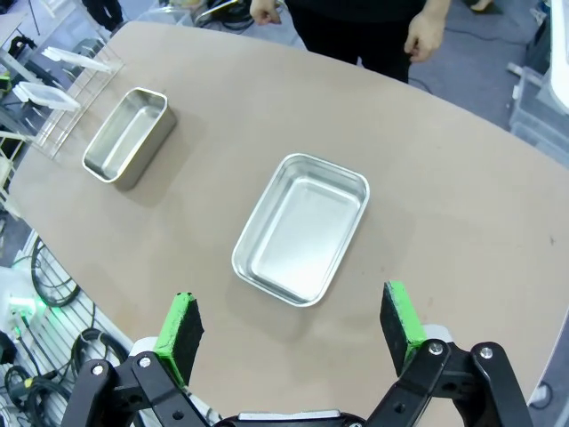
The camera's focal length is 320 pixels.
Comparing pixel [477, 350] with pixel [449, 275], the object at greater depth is pixel [449, 275].
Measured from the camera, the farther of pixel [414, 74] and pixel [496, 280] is pixel [414, 74].
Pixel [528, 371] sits 0.325 meters from the camera.
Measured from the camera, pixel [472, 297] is 0.378 meters away.
